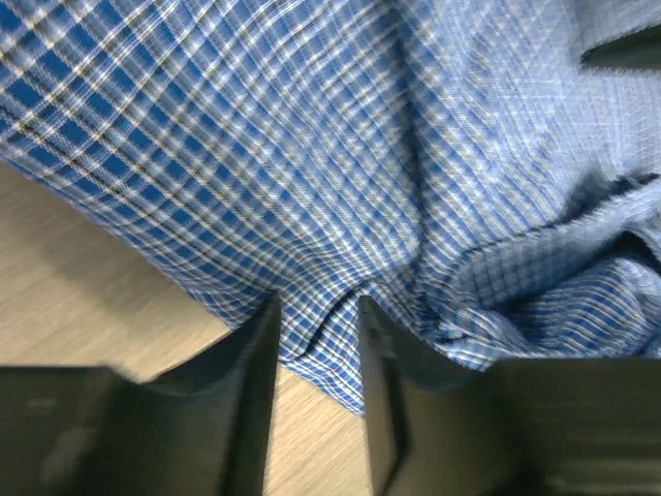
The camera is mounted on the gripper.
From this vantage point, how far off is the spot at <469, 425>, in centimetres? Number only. 4.4
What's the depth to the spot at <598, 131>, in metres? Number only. 0.197
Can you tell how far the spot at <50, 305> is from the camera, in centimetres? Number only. 11.7
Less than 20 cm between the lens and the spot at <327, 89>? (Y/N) Y
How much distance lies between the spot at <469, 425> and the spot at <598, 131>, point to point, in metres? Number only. 0.207
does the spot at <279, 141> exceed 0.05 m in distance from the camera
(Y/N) Y
